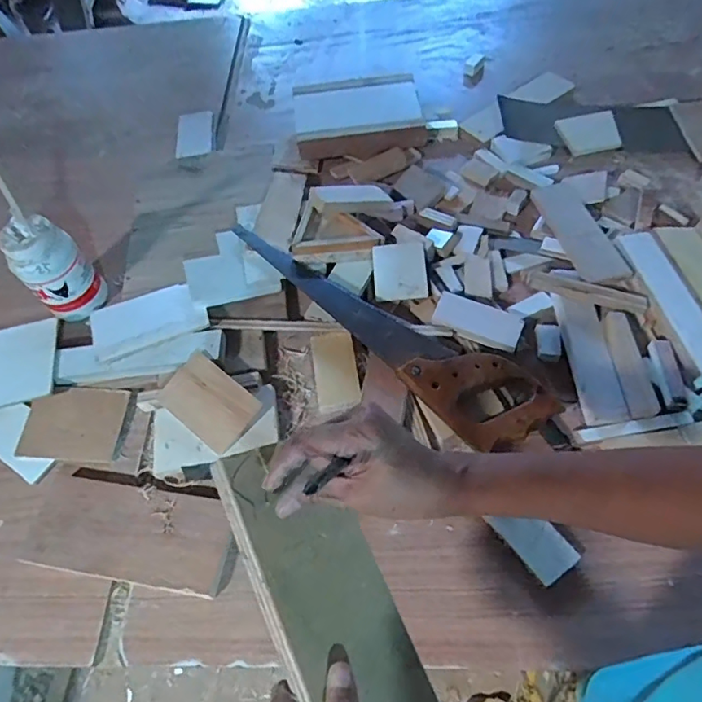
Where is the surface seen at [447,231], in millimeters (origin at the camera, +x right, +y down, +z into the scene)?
(129, -159, 698)

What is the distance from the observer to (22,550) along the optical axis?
0.566m

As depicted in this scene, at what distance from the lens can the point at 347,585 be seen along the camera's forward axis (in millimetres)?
344

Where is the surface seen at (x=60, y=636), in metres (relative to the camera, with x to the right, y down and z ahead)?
(-0.283, 0.278, 0.510)

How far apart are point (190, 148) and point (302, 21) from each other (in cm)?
47.6

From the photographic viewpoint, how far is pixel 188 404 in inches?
23.59

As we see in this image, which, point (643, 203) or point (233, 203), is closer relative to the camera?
point (643, 203)

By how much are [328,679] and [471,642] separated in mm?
227

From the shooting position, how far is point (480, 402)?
58.2 centimetres

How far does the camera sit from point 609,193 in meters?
0.728

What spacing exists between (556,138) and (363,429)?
68.8cm

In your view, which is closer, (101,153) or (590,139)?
(590,139)

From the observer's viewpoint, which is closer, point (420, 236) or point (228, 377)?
point (228, 377)

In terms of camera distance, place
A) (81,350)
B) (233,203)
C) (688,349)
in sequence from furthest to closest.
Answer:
(233,203)
(81,350)
(688,349)

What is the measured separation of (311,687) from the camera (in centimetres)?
29.8

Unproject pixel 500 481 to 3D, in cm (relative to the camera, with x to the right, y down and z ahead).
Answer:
(9.6, 8.4, 33.5)

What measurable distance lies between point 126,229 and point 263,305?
287 millimetres

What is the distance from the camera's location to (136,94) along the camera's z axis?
1.064m

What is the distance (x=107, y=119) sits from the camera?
1005 mm

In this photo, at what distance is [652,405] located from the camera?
0.550 meters

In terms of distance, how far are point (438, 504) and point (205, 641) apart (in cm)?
31.3

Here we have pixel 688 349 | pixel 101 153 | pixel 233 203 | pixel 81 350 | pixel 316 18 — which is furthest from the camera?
pixel 316 18

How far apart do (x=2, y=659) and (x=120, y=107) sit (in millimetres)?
951
